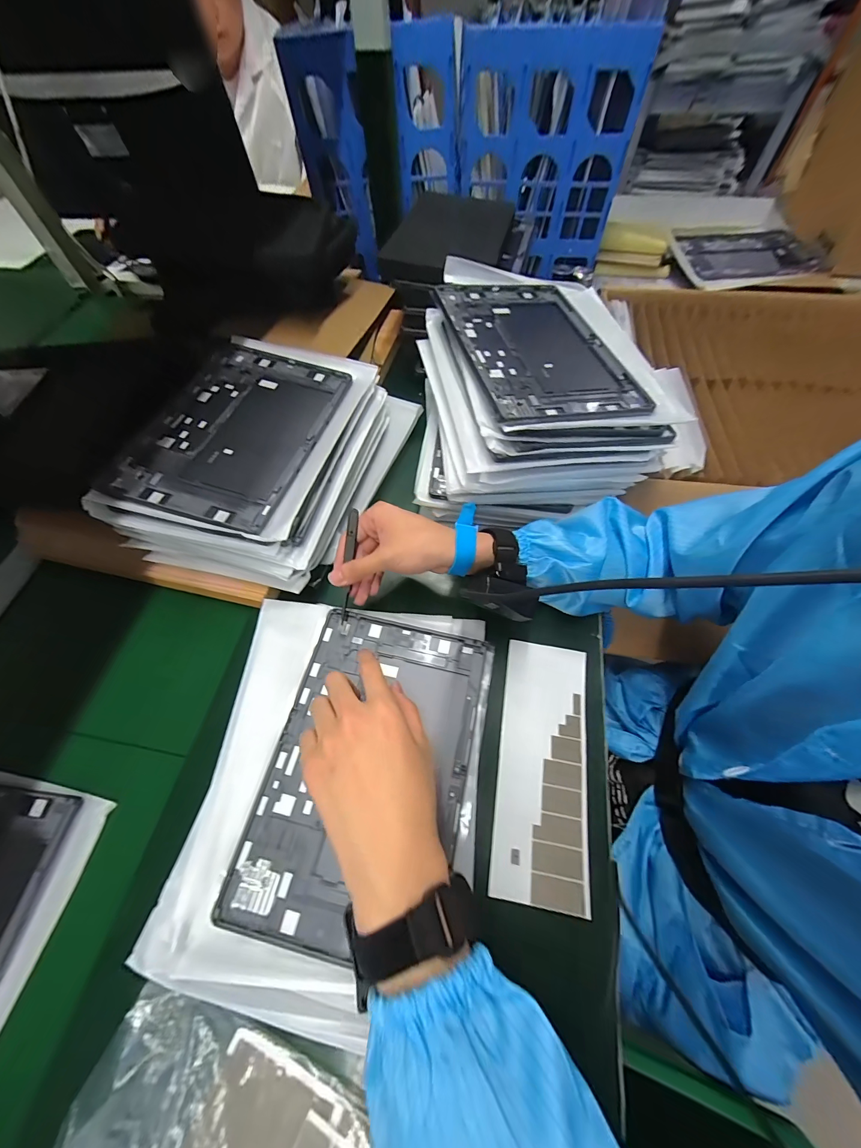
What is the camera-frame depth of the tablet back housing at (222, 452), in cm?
41.2
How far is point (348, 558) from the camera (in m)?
0.365
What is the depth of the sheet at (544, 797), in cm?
35.1
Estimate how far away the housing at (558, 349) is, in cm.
41.2
